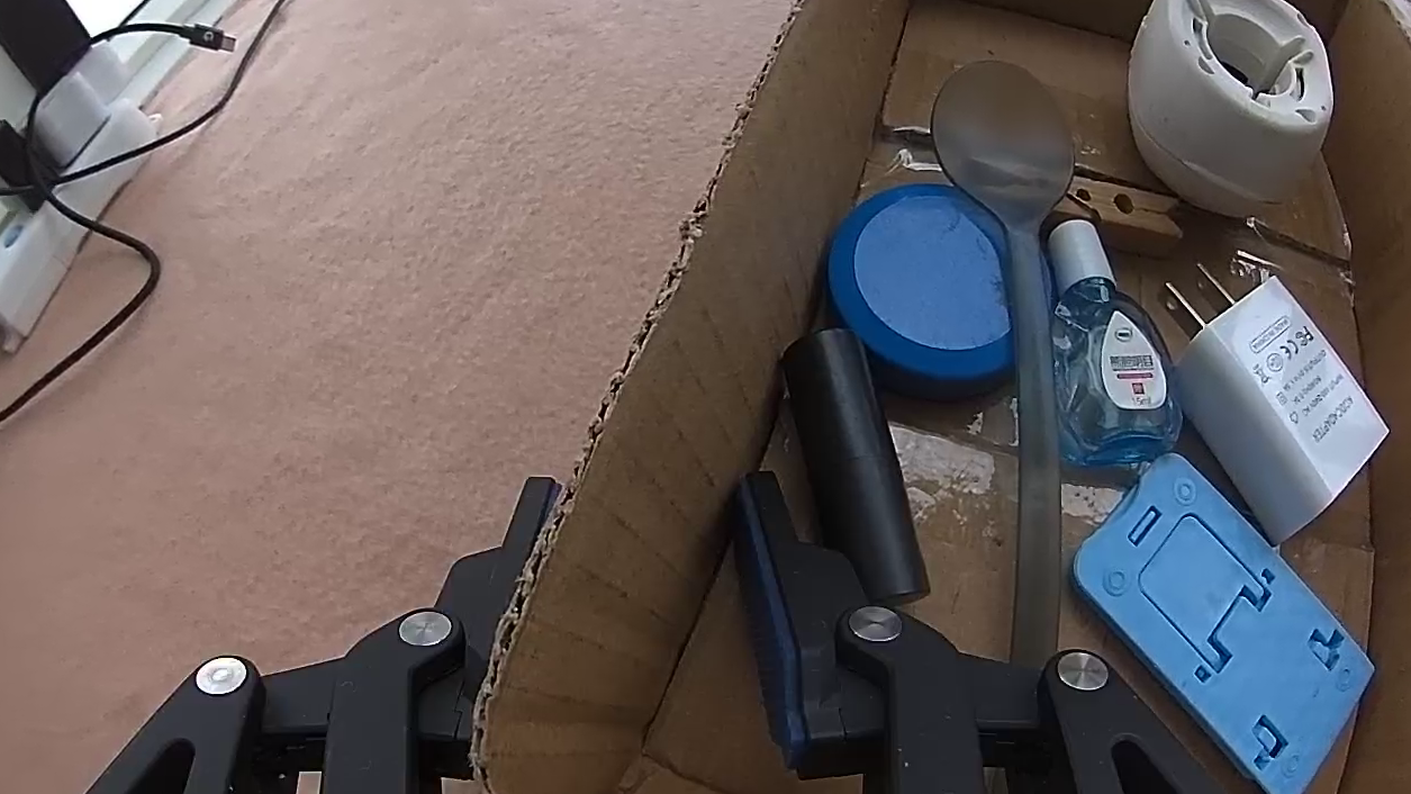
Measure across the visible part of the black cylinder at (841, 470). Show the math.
True span ≈ 1.6 cm
Opposite edges: (808, 479), (896, 457)
Span in the image = √((896 - 808)² + (479 - 457)²) = 91 px
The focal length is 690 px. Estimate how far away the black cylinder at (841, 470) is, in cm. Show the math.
Depth = focal length × true span / span in the image = 690 × 1.6 / 91 = 12.1 cm
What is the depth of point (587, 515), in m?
0.078
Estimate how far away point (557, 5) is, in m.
0.249
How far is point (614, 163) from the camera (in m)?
0.193
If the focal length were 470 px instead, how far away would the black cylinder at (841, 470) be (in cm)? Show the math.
Depth = focal length × true span / span in the image = 470 × 1.6 / 91 = 8.3 cm
